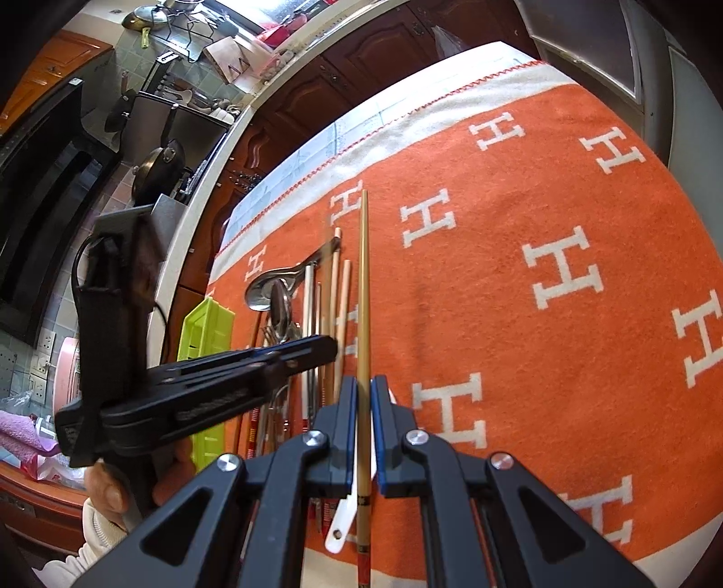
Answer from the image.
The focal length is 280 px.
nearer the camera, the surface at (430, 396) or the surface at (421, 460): the surface at (421, 460)
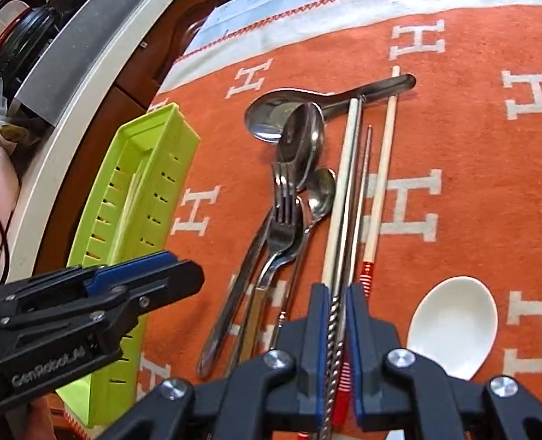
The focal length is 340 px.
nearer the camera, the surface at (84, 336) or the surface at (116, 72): the surface at (84, 336)
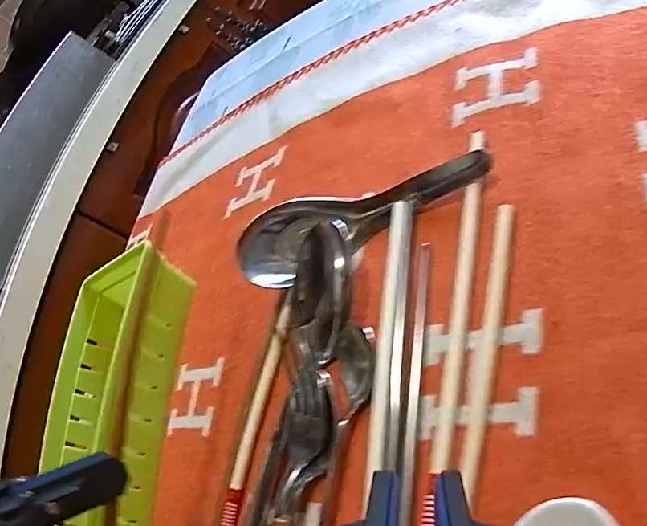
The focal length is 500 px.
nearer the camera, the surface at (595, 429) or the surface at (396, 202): the surface at (595, 429)
